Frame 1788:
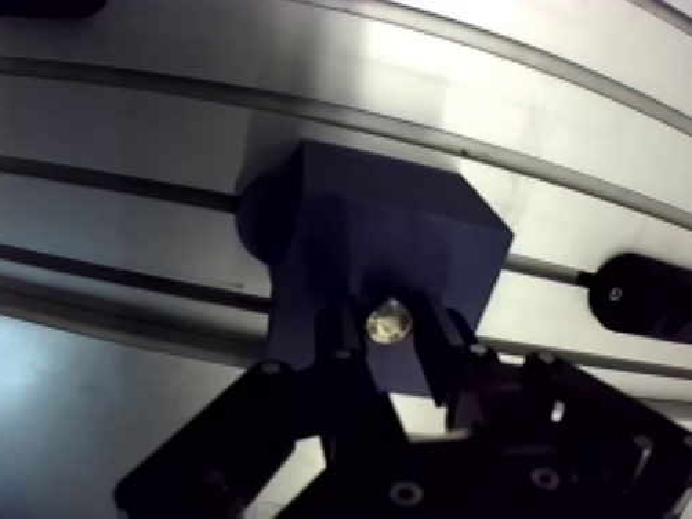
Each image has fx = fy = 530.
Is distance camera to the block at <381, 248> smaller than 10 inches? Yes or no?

yes

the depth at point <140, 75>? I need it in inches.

about 8.4 inches

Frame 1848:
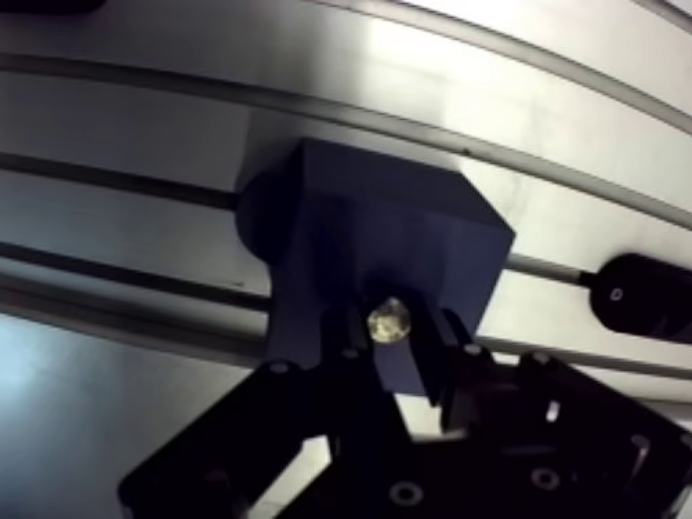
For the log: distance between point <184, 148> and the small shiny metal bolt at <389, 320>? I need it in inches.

about 4.7 inches

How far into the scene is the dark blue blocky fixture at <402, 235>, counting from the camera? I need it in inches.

about 6.8 inches

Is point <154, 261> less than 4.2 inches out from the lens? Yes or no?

no

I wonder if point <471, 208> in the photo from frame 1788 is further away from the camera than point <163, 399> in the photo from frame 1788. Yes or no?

no

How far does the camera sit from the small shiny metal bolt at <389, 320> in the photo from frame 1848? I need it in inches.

about 7.0 inches

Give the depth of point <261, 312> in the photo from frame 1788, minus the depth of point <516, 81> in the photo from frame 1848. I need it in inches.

1.7 inches

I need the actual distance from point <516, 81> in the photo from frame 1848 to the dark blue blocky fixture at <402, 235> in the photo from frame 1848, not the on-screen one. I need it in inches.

about 4.1 inches

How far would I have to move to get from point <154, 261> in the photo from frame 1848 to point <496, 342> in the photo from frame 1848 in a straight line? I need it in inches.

about 7.3 inches

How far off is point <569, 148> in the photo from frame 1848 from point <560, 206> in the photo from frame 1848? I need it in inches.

about 1.2 inches

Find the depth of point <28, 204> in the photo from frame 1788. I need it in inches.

about 9.0 inches

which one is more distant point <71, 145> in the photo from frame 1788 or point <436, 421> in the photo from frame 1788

point <436, 421> in the photo from frame 1788

